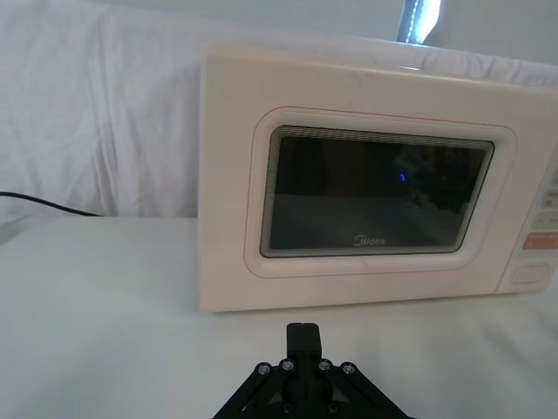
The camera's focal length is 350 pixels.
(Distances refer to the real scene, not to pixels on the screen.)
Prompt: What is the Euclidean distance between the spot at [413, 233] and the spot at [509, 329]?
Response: 0.157 m

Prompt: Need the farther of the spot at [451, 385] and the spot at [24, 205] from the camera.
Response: The spot at [24, 205]

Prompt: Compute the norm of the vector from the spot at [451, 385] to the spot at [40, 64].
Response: 0.649 m

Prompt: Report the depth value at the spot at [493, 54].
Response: 0.858 m

